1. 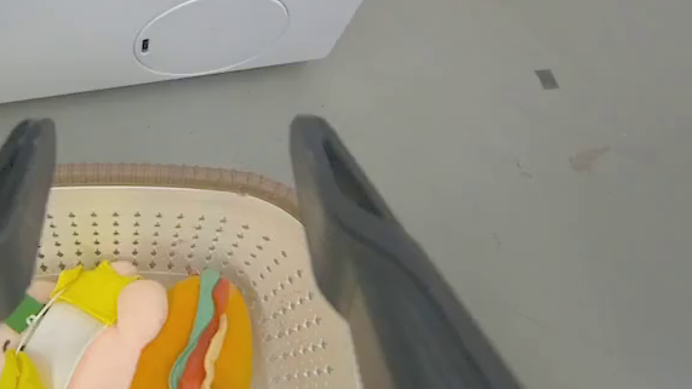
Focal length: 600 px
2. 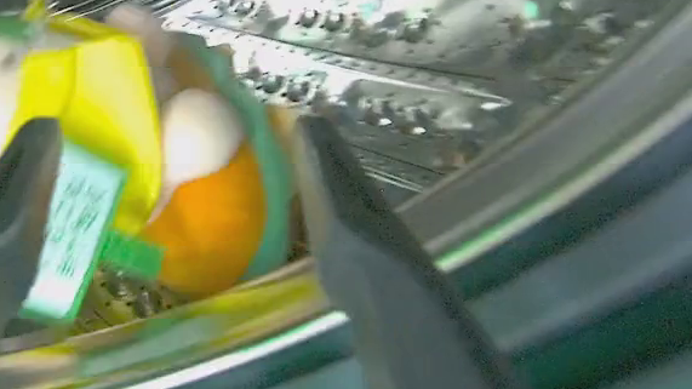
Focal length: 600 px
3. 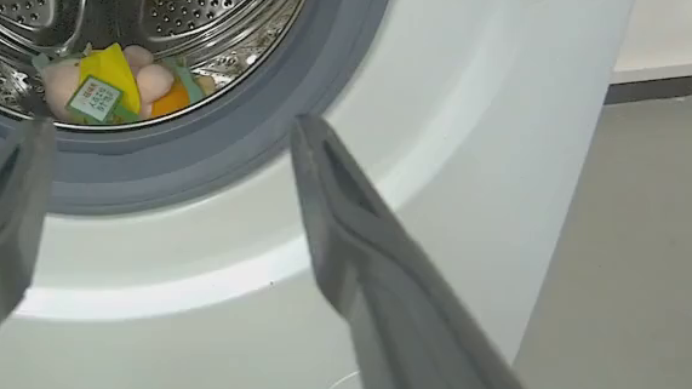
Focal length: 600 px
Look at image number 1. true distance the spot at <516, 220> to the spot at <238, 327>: 274 mm
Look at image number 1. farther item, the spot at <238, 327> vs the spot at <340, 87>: The spot at <340, 87>
